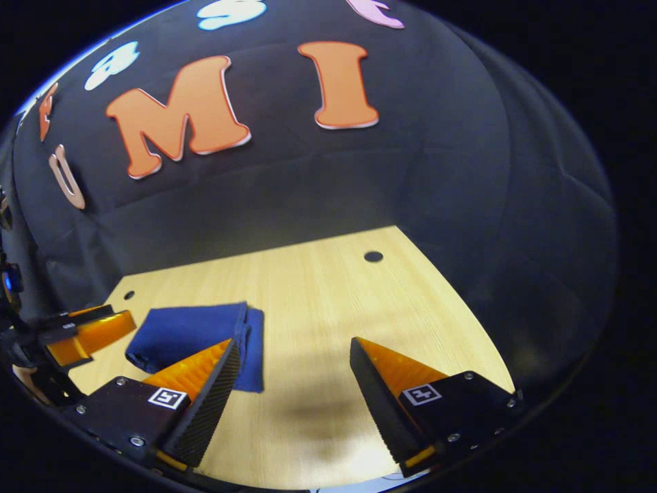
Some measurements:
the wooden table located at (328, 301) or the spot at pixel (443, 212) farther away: The spot at pixel (443, 212).
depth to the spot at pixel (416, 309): 41.3 centimetres.
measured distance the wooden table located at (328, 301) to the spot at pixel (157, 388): 42.4 centimetres.
